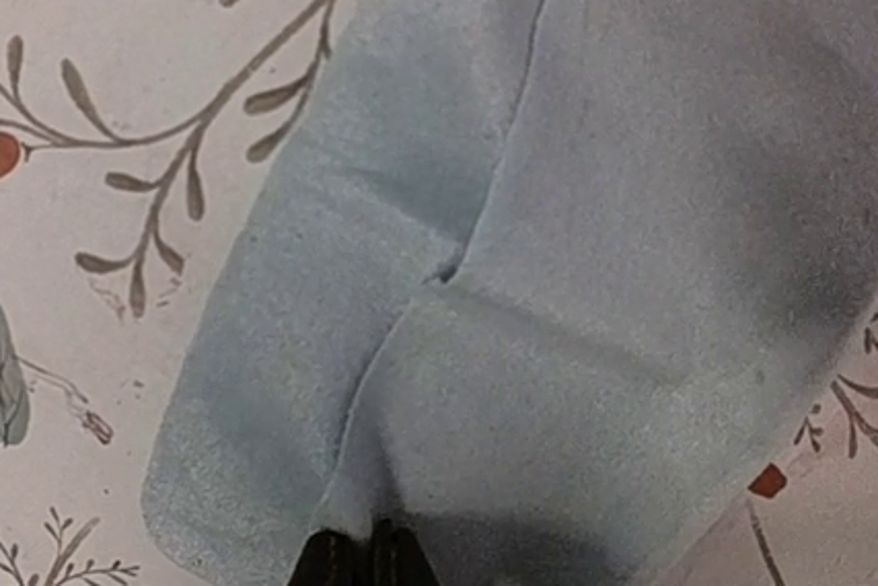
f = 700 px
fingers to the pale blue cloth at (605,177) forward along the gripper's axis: 1.7 centimeters
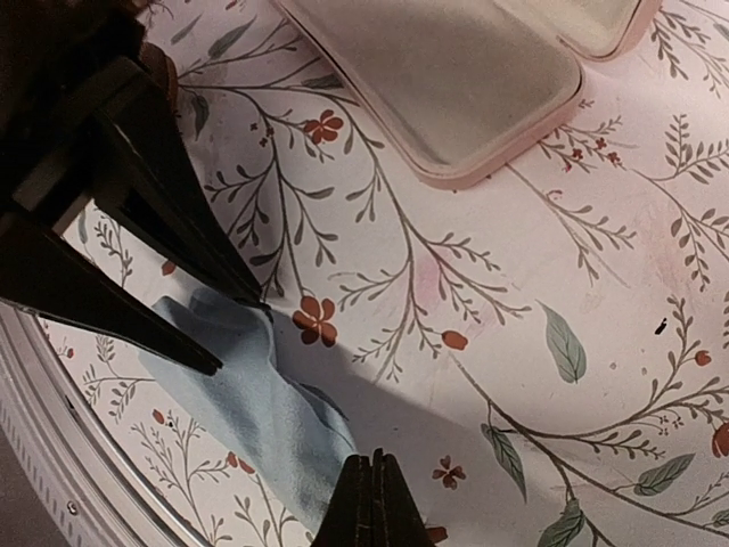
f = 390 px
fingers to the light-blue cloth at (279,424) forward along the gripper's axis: 2.6 centimeters
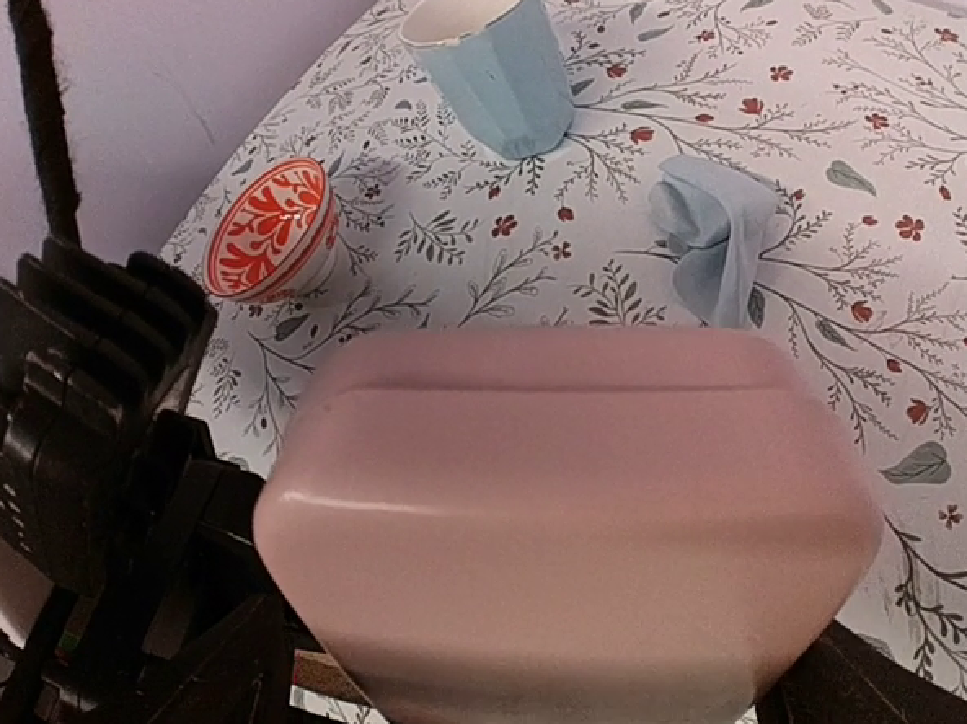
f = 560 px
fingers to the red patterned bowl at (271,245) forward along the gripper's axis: 32.6 centimeters
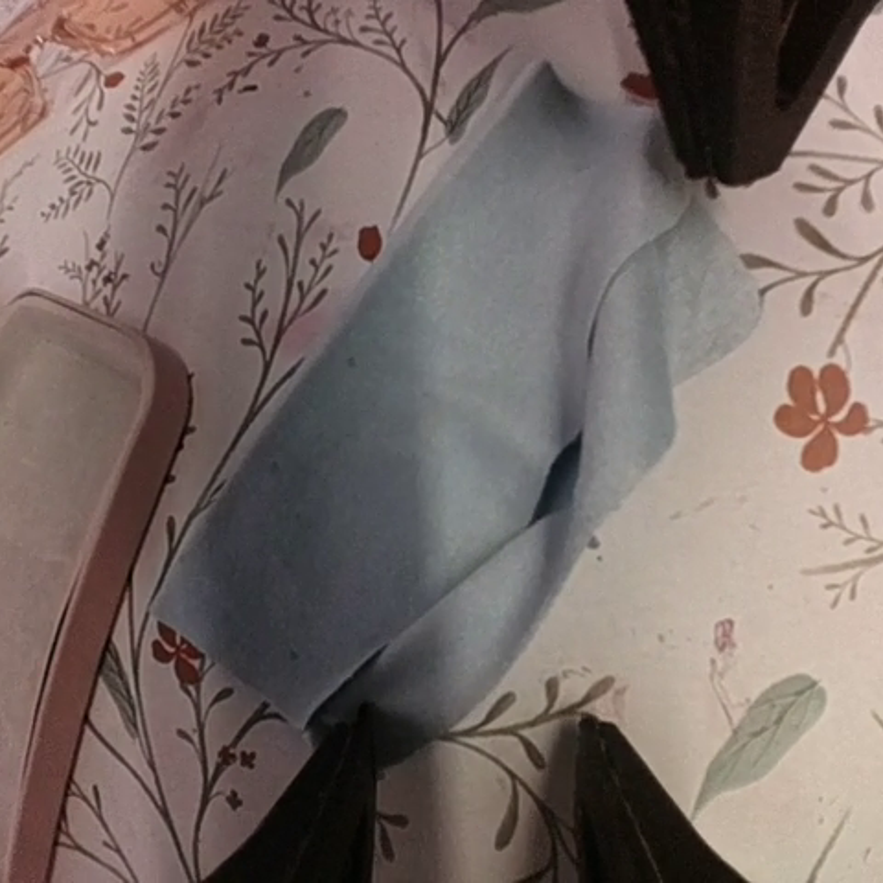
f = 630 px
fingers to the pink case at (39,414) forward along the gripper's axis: 5.8 centimeters
